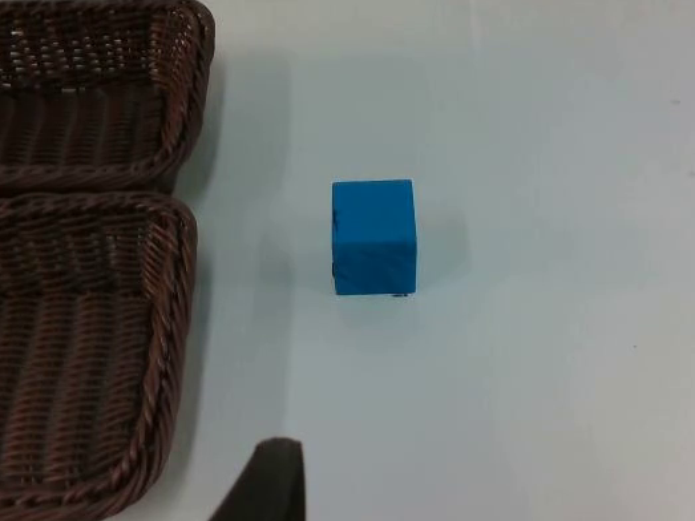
Q1. Is the surface at [259, 271] less than 200 mm away from where the picture was taken? (Y/N)
A1. N

Q2. What is the depth value of the blue cube at [375, 235] in millimetres?
A2. 453

Q3. In three-dimensional space, how far apart are the blue cube at [375, 235] and the surface at [259, 271] in millimetres?
A3. 89

Q4. please estimate depth for the surface at [416, 465]
Measure in millimetres.
A4. 411

